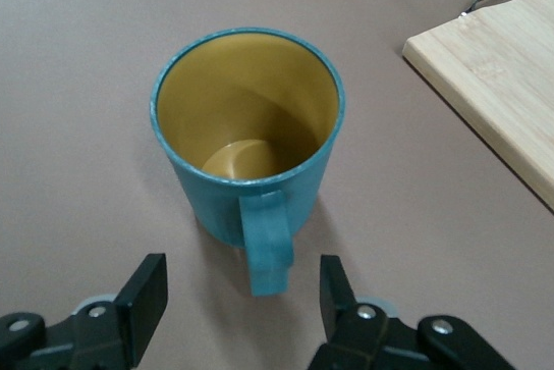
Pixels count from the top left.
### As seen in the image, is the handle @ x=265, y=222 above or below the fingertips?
above

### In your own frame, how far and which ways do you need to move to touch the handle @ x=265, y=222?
1 centimetre to the right, then 3 centimetres up, then 1 centimetre back

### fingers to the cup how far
11 centimetres

